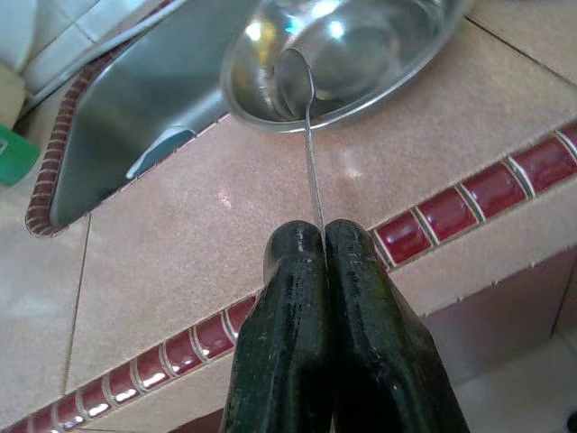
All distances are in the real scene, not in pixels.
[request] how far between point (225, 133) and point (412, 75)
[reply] Just about 131 millimeters.
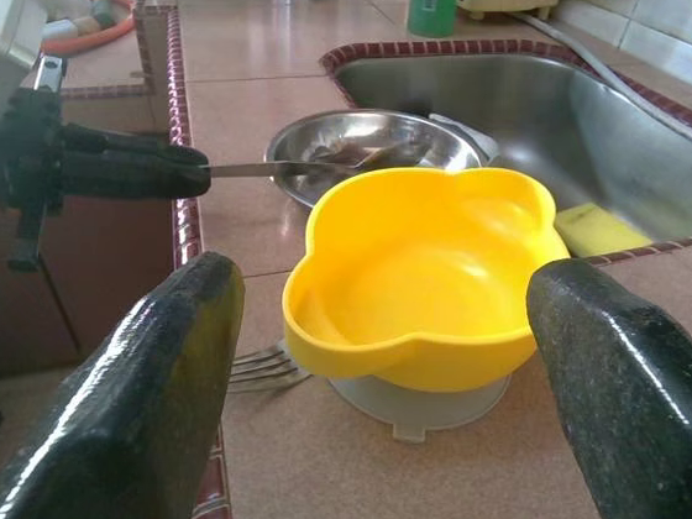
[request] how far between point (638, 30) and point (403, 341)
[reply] Just about 656 millimeters.
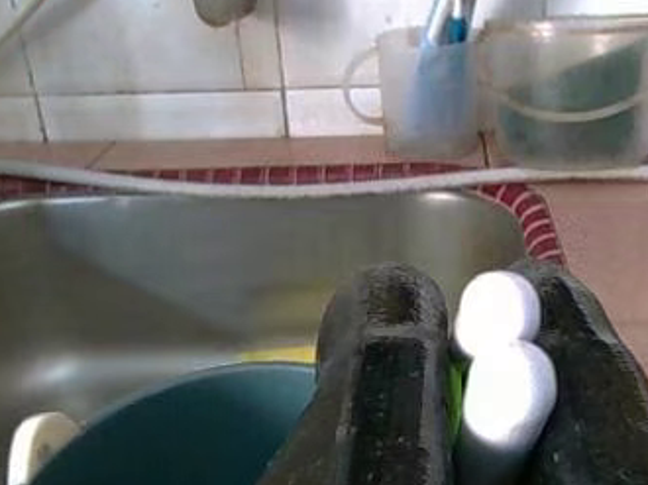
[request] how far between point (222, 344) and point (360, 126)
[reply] Just about 192 millimeters.
